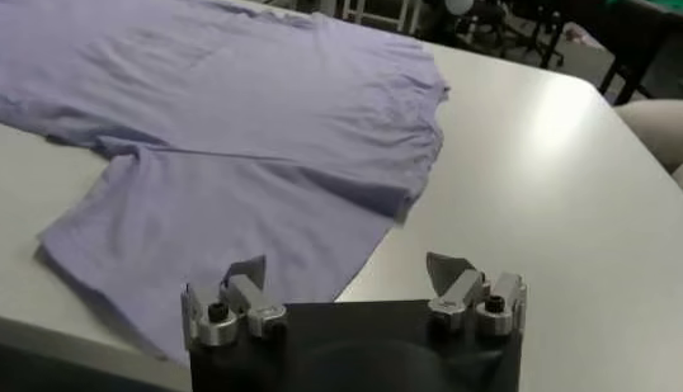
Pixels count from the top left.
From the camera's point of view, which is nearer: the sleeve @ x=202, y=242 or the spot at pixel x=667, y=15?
sleeve @ x=202, y=242
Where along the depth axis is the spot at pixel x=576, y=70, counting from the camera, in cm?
346.8
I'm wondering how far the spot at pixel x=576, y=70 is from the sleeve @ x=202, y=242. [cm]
398.1
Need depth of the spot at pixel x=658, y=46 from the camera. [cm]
179.6
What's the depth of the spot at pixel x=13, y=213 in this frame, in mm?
245
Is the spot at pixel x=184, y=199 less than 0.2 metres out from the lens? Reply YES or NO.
NO.
